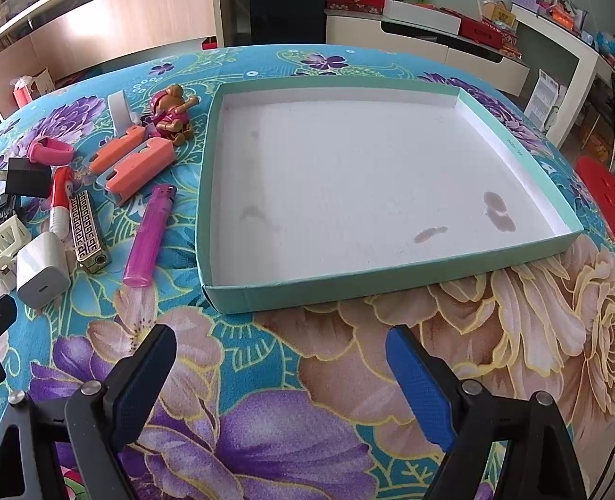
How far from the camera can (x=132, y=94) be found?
30.3 cm

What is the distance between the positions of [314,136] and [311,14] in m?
1.18

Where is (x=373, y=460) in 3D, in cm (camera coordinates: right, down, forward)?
(3.5, 10.1, 11.1)

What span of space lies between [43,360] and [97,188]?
15.8 cm

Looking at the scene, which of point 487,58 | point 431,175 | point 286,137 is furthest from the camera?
point 487,58

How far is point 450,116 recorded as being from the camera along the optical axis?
293 millimetres

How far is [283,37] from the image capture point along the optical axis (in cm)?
104.7

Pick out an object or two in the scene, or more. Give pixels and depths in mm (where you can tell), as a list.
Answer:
- translucent pink plastic lighter (148, 236): 166 mm
- gold-and-black patterned rectangular lighter (84, 227): 162 mm
- white floor (598, 467)
- red-and-white tube (59, 204): 170 mm
- tabletop (327, 420): 122 mm
- white square charger block (42, 271): 127 mm

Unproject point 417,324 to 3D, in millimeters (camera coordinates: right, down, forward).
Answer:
(62, 41, 151)

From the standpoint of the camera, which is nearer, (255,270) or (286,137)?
(255,270)

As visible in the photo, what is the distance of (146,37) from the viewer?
3.329ft

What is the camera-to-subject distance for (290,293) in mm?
136

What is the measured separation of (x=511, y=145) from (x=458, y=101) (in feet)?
0.34

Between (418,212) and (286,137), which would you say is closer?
(418,212)

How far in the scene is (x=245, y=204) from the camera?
7.65 inches

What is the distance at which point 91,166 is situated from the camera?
194 mm

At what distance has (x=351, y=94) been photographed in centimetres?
28.4

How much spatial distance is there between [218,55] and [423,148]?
0.34 m
